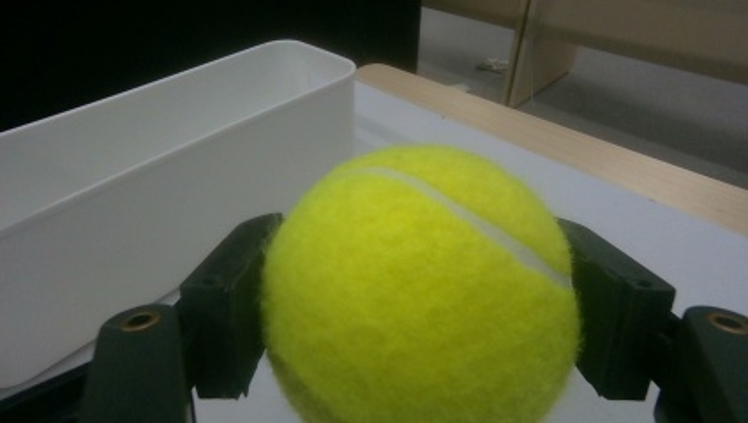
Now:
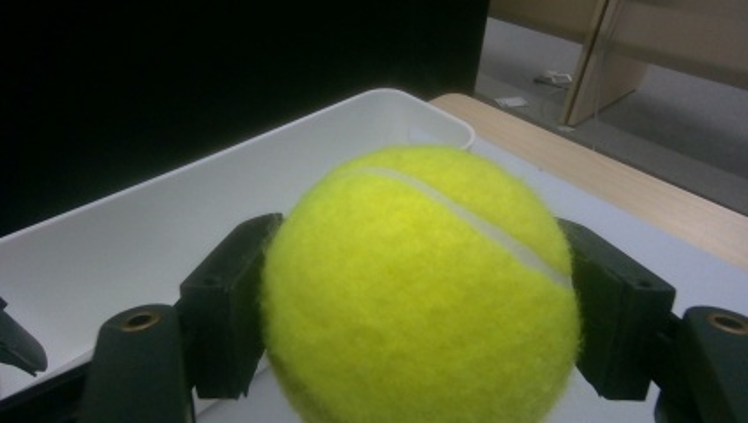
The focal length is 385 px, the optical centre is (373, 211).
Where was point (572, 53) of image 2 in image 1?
[507, 40]
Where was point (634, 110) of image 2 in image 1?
[567, 90]
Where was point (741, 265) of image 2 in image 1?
[608, 181]
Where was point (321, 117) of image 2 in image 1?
[221, 65]
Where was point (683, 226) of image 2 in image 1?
[566, 156]
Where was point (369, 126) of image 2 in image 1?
[272, 76]
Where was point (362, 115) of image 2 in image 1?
[263, 65]
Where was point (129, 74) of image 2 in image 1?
[57, 72]
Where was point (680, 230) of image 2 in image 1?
[562, 159]
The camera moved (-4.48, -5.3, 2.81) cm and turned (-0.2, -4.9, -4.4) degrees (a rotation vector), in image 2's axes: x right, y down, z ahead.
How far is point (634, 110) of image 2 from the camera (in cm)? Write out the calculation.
Match in image 1: (567, 90)
Lens distortion: small
Without the rotation = (567, 90) rotated by (0.2, 4.9, 4.4) degrees = (620, 100)
Parallax in x = 620 - 634 = -14 px
Pixels from centre = 620 - 373 = 247 px
Depth = (focal length * move right - pixels from centre * move ahead) / parallax = (385 * (-4.48) - 247 * 2.81) / (-14) = (-1724.8 - 694.07) / (-14) = -2418.87 / (-14) = 172.8 cm
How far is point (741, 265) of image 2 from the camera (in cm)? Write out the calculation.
Match in image 1: (608, 181)
Lens distortion: small
Without the rotation = (608, 181) rotated by (0.2, 4.9, 4.4) degrees = (658, 198)
Parallax in x = 658 - 741 = -83 px
Pixels from centre = 658 - 373 = 285 px
Depth = (focal length * move right - pixels from centre * move ahead) / parallax = (385 * (-4.48) - 285 * 2.81) / (-83) = (-1724.8 - 800.85) / (-83) = -2525.65 / (-83) = 30.4 cm
